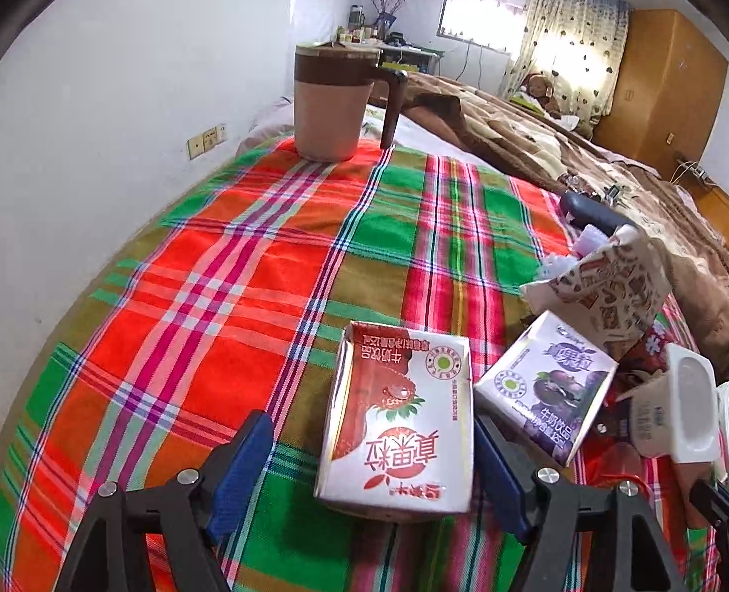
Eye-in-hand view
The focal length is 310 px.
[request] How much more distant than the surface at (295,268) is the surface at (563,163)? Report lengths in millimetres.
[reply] 582 mm
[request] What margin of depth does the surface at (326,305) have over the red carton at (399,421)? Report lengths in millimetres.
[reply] 72 mm
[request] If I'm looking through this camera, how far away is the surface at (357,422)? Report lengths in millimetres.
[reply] 94 mm
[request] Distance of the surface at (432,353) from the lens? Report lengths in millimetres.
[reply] 115 mm
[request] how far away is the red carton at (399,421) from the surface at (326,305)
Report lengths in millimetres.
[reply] 86 mm
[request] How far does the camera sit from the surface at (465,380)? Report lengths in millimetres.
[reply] 108 mm
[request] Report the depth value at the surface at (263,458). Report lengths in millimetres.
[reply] 96 mm
